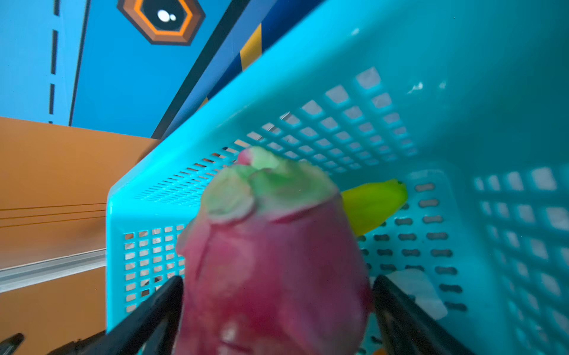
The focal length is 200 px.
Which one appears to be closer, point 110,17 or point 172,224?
point 110,17

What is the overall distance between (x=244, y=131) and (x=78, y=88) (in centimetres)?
15.4

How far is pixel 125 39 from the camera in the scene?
5.20 inches

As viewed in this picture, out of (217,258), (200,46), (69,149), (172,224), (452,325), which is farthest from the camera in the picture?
(172,224)

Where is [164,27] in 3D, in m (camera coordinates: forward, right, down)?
(0.133, -0.076, -0.090)

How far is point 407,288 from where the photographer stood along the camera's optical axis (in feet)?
0.402

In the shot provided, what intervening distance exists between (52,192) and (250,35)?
1.046 ft

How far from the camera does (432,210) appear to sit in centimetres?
11.6

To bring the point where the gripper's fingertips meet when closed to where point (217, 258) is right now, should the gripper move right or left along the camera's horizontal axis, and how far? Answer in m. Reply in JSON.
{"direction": "left", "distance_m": 0.021}

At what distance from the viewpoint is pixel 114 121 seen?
190mm

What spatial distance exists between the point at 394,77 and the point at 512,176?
6.1 centimetres

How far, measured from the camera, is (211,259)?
75mm

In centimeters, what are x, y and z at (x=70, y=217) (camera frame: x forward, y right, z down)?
(34.4, -35.9, 7.4)

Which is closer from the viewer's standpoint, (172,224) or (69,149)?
(69,149)

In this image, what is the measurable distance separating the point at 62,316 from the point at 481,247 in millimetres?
848

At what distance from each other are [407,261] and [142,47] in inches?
8.70

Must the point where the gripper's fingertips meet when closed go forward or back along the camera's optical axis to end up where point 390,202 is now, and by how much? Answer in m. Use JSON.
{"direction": "forward", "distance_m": 0.018}

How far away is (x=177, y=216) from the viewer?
10.81 inches

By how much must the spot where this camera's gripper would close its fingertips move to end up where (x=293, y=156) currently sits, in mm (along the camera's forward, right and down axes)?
(21, 10, -59)

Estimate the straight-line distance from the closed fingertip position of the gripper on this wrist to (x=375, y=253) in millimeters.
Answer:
79

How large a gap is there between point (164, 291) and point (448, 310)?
146 millimetres

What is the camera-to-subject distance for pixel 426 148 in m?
0.103

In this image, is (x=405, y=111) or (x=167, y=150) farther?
(x=167, y=150)

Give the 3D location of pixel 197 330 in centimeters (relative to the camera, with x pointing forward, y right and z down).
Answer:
(7.1, -2.9, 5.3)

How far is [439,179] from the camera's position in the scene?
0.374 ft

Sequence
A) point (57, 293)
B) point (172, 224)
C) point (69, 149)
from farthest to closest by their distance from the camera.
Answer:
point (57, 293), point (172, 224), point (69, 149)

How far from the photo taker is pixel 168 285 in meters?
0.086
